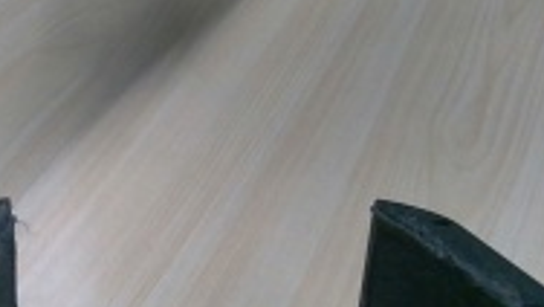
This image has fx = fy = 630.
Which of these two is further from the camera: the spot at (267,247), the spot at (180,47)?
The spot at (180,47).
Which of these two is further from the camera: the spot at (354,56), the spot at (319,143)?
The spot at (354,56).
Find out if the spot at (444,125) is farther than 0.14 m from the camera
Yes.
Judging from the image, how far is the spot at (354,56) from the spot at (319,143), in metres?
~0.064 m.
